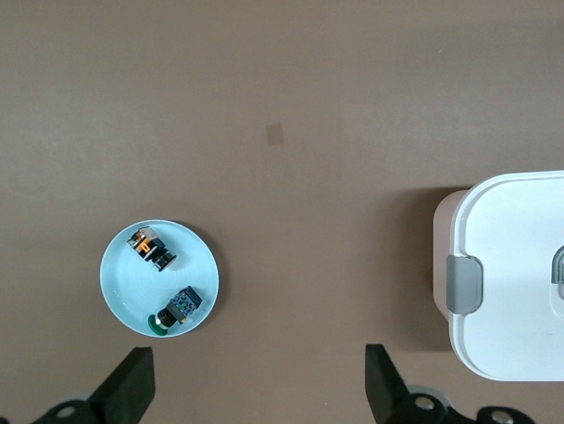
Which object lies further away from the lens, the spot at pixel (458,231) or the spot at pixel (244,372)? the spot at pixel (244,372)
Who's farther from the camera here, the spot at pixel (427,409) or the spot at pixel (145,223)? That's the spot at pixel (145,223).
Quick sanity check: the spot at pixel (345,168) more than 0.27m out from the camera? yes
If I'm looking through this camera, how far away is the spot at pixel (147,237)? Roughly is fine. Looks like 0.53m.
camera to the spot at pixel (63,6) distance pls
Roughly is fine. Estimated at 0.53m.
